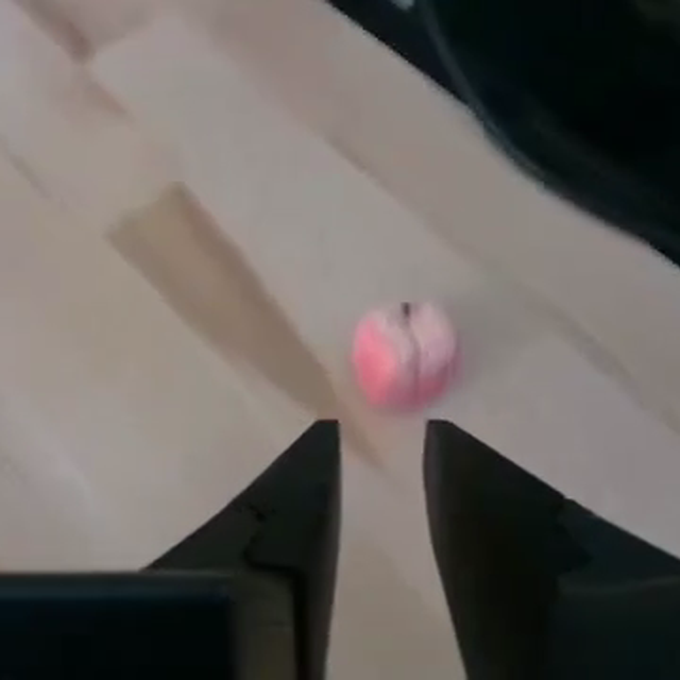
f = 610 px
What's the fingertip-to-target distance if the target is the pink fruit at (x=405, y=340) in centimeters?
Answer: 6.7
